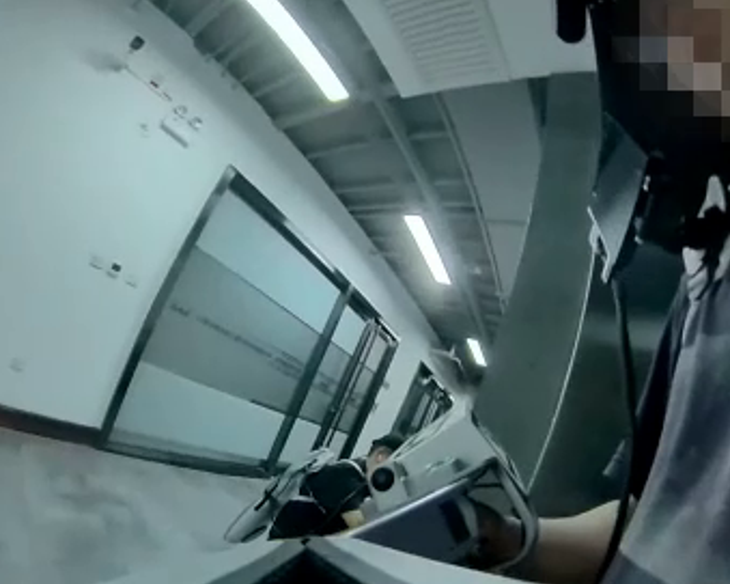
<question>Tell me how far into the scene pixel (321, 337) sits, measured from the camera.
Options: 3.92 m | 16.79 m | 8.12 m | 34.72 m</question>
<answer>3.92 m</answer>
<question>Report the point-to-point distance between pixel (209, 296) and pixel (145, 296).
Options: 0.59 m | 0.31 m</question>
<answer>0.59 m</answer>
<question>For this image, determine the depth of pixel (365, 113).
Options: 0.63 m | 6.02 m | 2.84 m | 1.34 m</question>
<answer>2.84 m</answer>
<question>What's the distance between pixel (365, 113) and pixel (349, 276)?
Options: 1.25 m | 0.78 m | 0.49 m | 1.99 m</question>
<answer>1.99 m</answer>
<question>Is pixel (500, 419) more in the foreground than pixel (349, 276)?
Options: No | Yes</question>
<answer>Yes</answer>
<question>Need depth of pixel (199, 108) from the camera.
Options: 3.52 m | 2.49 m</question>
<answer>2.49 m</answer>
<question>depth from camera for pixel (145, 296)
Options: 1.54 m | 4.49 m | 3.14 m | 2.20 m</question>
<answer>2.20 m</answer>
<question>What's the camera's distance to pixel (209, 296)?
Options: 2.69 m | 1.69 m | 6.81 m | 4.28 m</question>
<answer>2.69 m</answer>
